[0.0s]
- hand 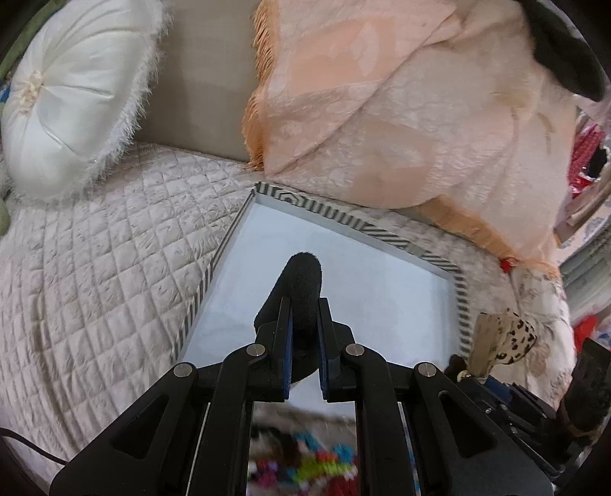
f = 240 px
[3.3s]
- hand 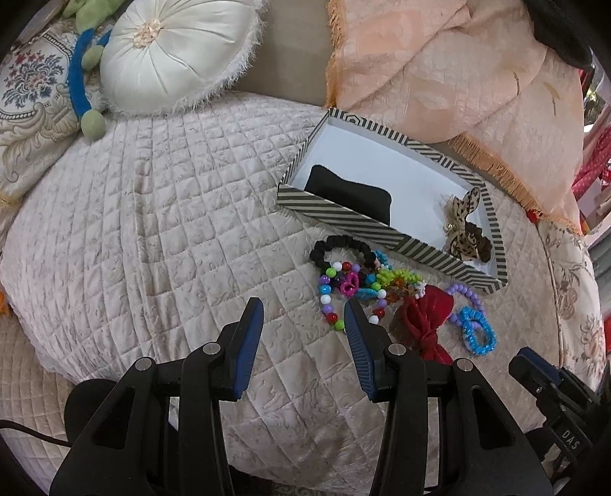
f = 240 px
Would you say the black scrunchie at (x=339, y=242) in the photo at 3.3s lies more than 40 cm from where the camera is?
nope
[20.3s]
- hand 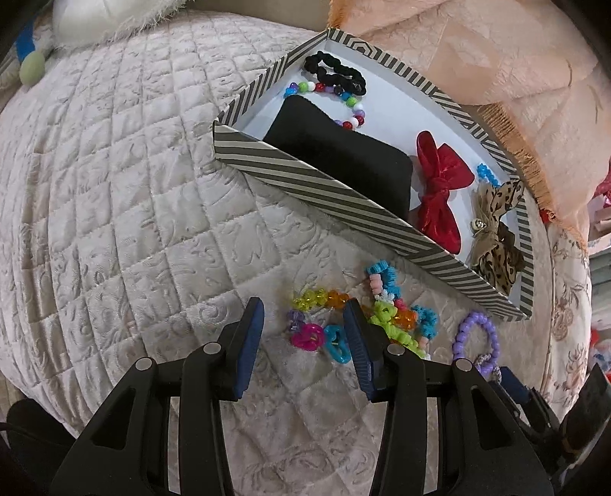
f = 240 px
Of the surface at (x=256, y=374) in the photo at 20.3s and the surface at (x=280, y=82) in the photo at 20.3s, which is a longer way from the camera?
surface at (x=280, y=82) in the photo at 20.3s
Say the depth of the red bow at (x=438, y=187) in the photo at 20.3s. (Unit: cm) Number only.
16.3
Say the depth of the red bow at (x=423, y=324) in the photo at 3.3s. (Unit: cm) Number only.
19.8
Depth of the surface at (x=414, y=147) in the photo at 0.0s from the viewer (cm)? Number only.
28.2
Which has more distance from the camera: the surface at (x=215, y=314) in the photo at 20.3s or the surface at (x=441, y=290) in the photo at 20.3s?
surface at (x=441, y=290) in the photo at 20.3s
